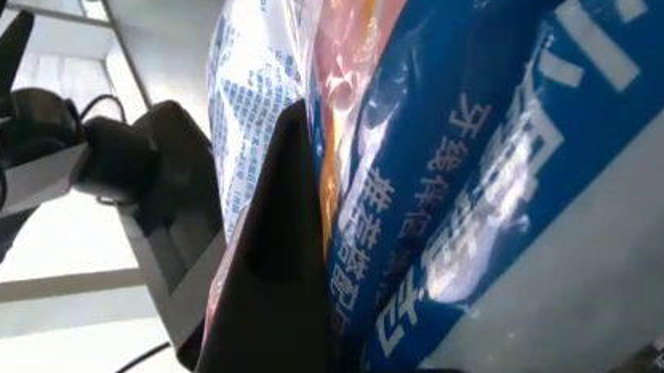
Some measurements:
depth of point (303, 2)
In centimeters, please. ~9.1 centimeters
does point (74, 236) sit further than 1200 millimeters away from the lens yes
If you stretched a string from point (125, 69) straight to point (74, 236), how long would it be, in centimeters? ~120.3 centimeters
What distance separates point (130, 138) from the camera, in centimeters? ~54.2 centimeters
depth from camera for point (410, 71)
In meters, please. ~0.063 meters
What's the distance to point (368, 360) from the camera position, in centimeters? ~8.0 centimeters
